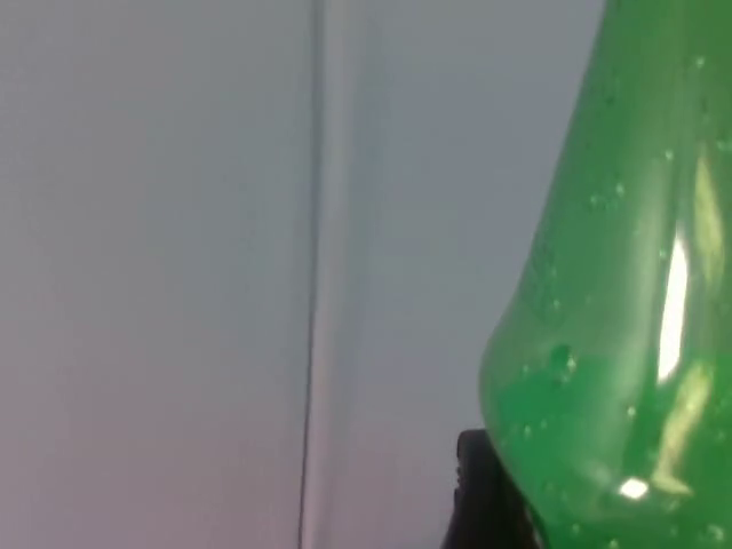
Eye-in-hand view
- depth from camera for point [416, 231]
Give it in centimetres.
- about 46.2 centimetres
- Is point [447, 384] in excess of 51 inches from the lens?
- nope
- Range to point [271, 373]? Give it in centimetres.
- about 46.0 centimetres
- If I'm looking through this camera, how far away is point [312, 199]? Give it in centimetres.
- about 42.4 centimetres
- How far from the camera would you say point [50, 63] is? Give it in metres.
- about 0.330 metres
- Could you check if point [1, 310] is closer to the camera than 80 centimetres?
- yep
